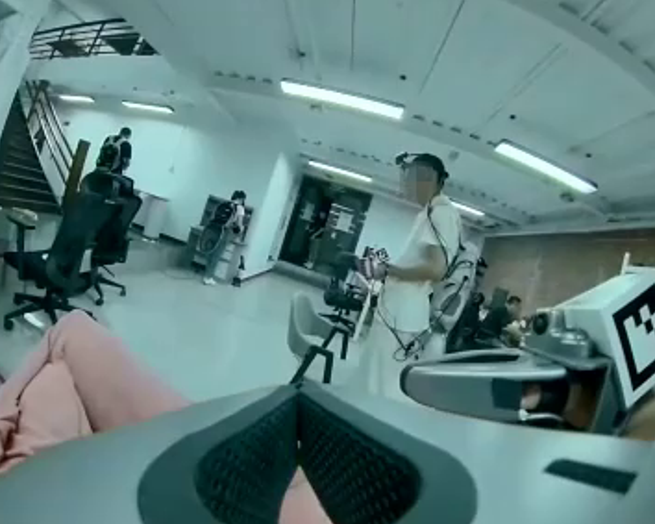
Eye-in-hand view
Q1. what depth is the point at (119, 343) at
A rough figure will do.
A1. 0.5 metres

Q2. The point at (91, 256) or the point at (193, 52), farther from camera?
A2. the point at (193, 52)

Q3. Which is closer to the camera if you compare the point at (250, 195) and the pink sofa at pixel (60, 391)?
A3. the pink sofa at pixel (60, 391)

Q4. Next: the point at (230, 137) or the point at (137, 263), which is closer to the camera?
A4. the point at (137, 263)

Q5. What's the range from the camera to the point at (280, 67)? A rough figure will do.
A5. 2.7 metres

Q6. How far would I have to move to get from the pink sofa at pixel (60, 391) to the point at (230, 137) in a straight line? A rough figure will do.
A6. 4.7 metres

